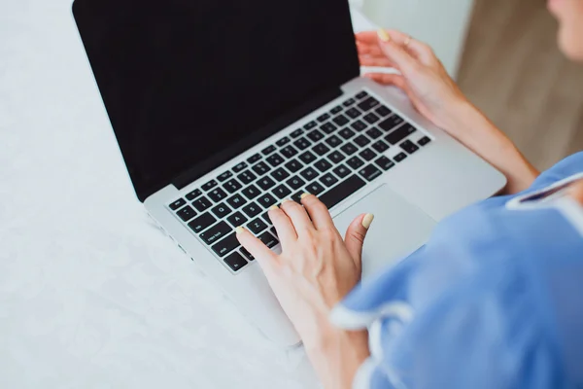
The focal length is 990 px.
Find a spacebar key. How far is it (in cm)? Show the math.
Pixel: (342, 191)
Opposite edges: (324, 202), (361, 179)
Apparent size = √((361 − 324)² + (202 − 179)²) = 44 px
Physical size ≈ 4.8 cm
Distance = focal length × physical size / apparent size = 990 × 4.8 / 44 = 108.0 cm
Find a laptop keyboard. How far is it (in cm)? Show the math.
Pixel: (296, 173)
Opposite edges: (191, 229), (401, 119)
Apparent size = √((401 − 191)² + (229 − 119)²) = 237 px
Physical size ≈ 26.1 cm
Distance = focal length × physical size / apparent size = 990 × 26.1 / 237 = 109.0 cm
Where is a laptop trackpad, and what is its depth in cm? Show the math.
Pixel: (388, 228)
Opposite edges: (334, 223), (430, 231)
Apparent size = √((430 − 334)² + (231 − 223)²) = 96 px
Physical size ≈ 10.3 cm
Distance = focal length × physical size / apparent size = 990 × 10.3 / 96 = 106.2 cm
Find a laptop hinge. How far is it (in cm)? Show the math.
Pixel: (256, 137)
Opposite edges: (174, 184), (339, 88)
Apparent size = √((339 − 174)² + (184 − 88)²) = 191 px
Physical size ≈ 21.3 cm
Distance = focal length × physical size / apparent size = 990 × 21.3 / 191 = 110.4 cm
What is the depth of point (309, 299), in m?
0.964
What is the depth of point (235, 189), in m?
1.060
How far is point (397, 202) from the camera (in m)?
1.074
